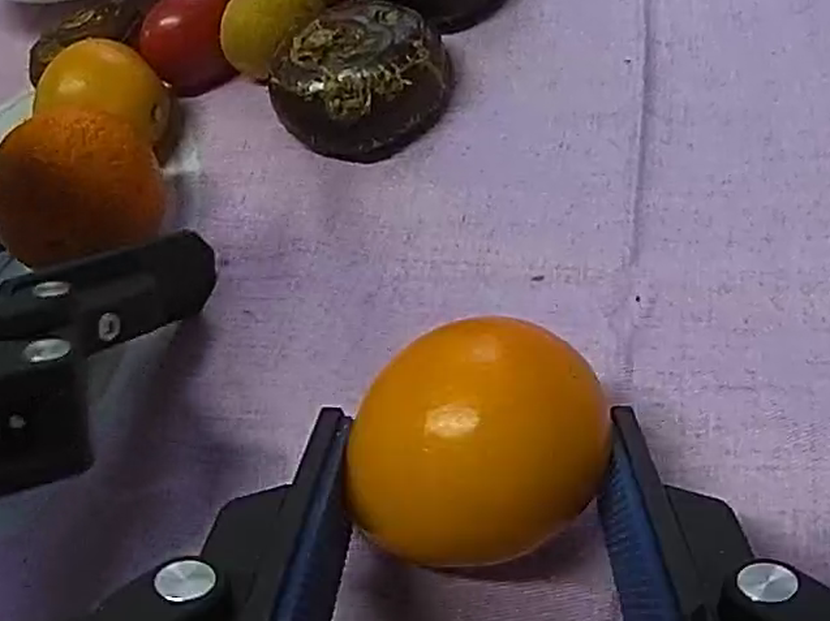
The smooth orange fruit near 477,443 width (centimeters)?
3.6
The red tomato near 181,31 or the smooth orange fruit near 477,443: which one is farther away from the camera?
red tomato
